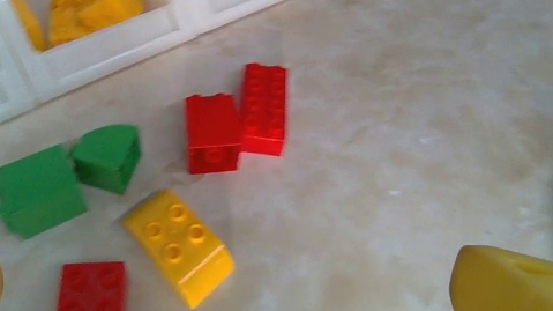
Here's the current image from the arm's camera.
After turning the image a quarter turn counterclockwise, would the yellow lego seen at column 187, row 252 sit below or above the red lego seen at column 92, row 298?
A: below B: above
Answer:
B
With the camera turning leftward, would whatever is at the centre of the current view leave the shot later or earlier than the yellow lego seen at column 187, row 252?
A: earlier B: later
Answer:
A
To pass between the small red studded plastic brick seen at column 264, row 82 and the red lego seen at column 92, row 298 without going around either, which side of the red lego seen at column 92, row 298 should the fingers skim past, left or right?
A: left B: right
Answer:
B
